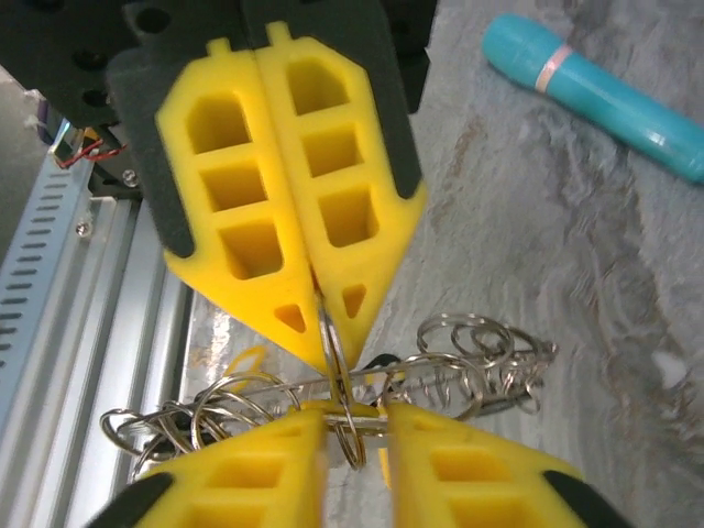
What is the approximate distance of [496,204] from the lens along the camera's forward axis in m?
0.314

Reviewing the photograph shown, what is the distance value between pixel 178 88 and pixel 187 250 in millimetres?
29

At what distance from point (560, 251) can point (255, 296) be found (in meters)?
0.267

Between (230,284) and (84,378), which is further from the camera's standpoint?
(84,378)

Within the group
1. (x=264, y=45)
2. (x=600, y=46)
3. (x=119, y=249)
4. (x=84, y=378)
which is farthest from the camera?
(x=600, y=46)

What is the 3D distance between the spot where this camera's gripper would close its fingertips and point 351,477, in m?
0.158

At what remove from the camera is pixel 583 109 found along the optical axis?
0.338 meters

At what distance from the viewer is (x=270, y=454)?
71 mm

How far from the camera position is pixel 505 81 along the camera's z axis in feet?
1.241

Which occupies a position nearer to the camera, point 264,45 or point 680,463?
point 264,45

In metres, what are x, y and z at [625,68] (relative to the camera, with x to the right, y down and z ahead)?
(0.245, -0.177, 0.383)

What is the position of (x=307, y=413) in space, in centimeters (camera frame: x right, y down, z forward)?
(-0.9, 3.0, 8.6)

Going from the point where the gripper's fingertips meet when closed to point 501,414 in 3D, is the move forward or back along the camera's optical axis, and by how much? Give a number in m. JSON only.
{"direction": "forward", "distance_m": 0.150}

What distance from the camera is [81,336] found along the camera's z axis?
10.78 inches

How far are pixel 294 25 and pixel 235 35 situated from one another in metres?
0.012

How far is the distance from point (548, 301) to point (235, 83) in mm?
254

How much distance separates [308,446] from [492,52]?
1.251ft

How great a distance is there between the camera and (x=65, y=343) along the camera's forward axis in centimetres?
27.2

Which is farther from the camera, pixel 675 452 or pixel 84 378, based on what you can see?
pixel 84 378

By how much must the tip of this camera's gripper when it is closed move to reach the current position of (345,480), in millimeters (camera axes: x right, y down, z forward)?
(-5, 80, 136)

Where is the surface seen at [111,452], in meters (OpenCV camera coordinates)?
(-0.136, 0.106, 0.240)

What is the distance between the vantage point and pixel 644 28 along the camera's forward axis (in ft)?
1.348

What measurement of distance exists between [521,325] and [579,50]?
0.291 metres

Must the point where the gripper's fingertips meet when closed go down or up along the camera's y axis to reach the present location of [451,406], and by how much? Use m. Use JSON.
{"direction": "down", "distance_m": 0.043}

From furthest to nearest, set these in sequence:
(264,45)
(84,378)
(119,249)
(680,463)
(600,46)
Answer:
1. (600,46)
2. (119,249)
3. (84,378)
4. (680,463)
5. (264,45)

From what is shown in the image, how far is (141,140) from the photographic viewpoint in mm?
76

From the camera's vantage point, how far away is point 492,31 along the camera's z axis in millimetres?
358
